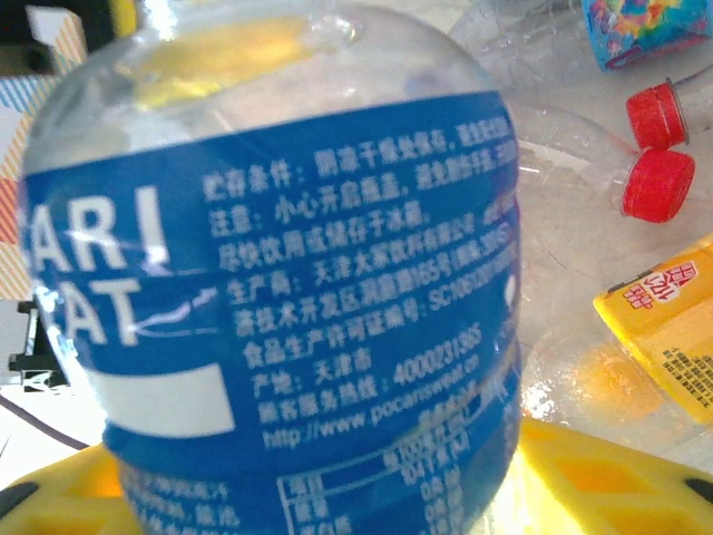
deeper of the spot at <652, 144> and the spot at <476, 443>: the spot at <652, 144>
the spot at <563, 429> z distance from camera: 0.079 m
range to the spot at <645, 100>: 0.202 m
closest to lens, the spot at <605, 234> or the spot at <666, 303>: the spot at <666, 303>
